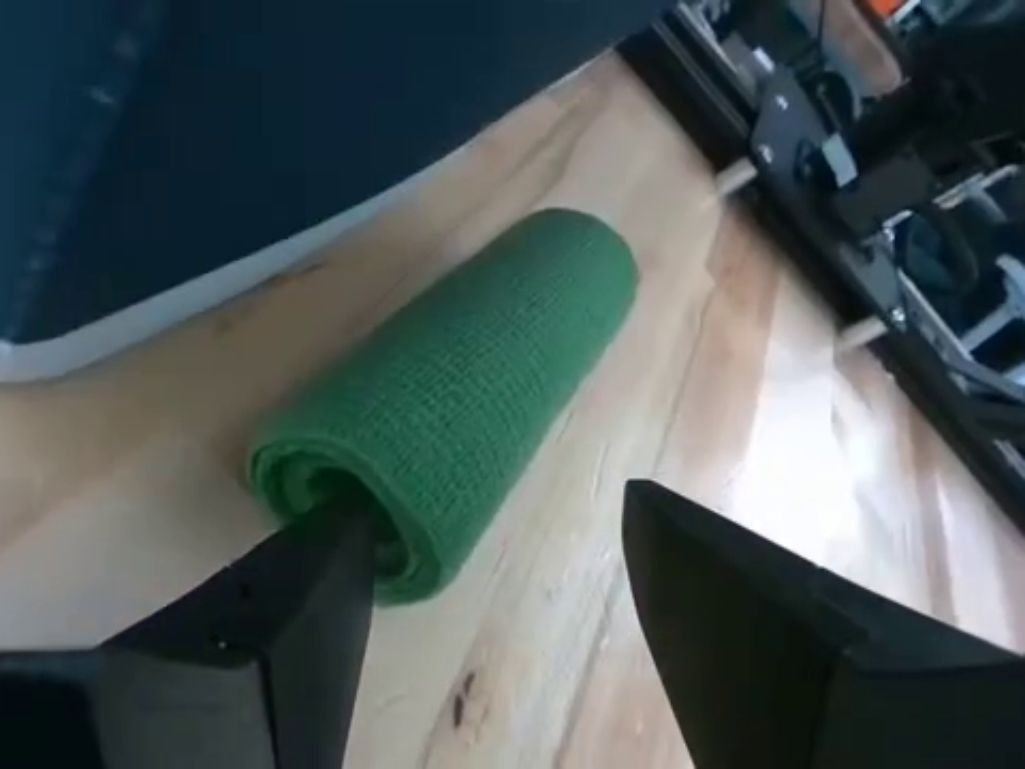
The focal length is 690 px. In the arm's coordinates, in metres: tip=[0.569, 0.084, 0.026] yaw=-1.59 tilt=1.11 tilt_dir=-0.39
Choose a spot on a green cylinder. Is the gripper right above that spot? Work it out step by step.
Green cylinder: pixel (453, 396)
Going straight down, the gripper lands at: (500, 518)
Gap right in the image ≈ -0.012 m
Gap up in the image ≈ 0.016 m
Image right, in the arm's axes = (cos(yaw), sin(yaw)) = (cos(-1.59), sin(-1.59)) = (-0.019, -1.000)
Image up, in the arm's axes = (-sin(yaw), cos(yaw)) = (1.000, -0.019)
Move = gap right · image right + gap up · image up = -0.012 · (-0.019, -1.000) + 0.016 · (1.000, -0.019) = (0.016, 0.012) m
New position = tip + move = (0.569, 0.084) + (0.016, 0.012) = (0.585, 0.096) m
Distance to move = √(0.016² + 0.012²) = 0.02000 m
Lined up (within 0.02 m)? 0.02000 ≥ 0.02, so no
